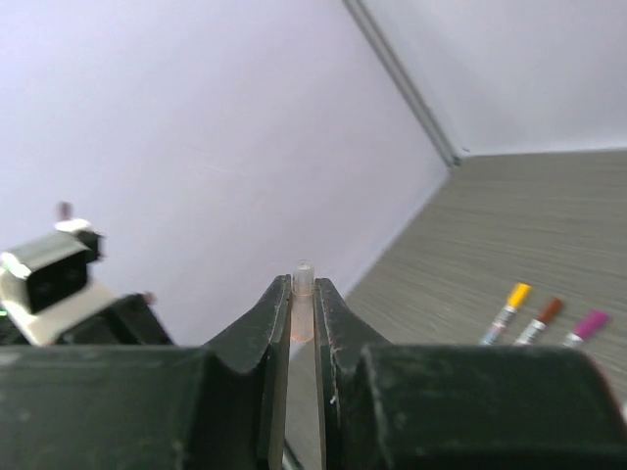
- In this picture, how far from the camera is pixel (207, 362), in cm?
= 3.7
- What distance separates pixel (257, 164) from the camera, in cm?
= 76.5
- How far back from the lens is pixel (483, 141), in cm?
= 85.3
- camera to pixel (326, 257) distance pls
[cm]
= 86.2
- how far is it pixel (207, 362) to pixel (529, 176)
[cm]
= 81.0
